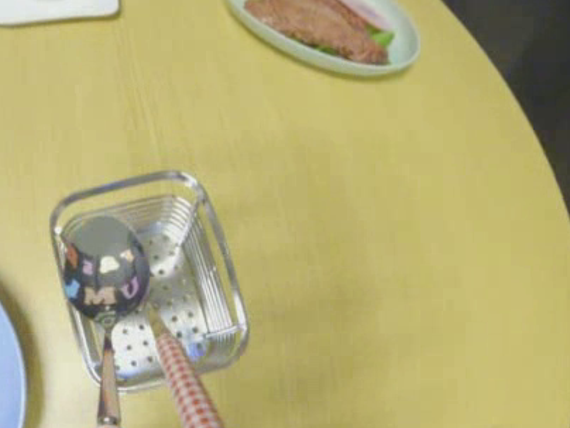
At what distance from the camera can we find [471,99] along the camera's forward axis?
489mm

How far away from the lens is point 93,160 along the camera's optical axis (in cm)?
31.5

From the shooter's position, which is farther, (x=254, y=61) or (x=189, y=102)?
(x=254, y=61)

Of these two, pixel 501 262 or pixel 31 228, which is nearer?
pixel 31 228

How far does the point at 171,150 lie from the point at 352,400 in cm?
23.9

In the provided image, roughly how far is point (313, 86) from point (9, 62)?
26.4cm

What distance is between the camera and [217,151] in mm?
346

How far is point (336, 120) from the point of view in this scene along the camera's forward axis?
1.305 ft

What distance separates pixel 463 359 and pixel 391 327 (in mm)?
76

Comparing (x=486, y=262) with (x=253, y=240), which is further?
(x=486, y=262)

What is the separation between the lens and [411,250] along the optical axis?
35.9 cm

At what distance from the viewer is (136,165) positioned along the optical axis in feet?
1.057

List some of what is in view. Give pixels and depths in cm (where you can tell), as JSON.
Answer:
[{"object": "yellow table", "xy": [402, 259], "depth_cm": 35.3}, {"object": "white coaster", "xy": [28, 9], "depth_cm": 35.7}, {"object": "spoon", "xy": [107, 278], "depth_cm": 17.6}, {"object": "wire cutlery holder", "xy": [222, 278]}, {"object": "fork", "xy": [198, 413]}]

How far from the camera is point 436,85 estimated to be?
0.475 meters

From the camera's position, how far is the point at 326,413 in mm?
282

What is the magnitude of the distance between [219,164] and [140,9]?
0.693ft

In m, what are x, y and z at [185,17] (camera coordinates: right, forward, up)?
(-0.073, 0.406, 0.220)

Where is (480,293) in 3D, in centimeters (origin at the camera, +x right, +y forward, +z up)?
(17.1, 36.7, -6.2)
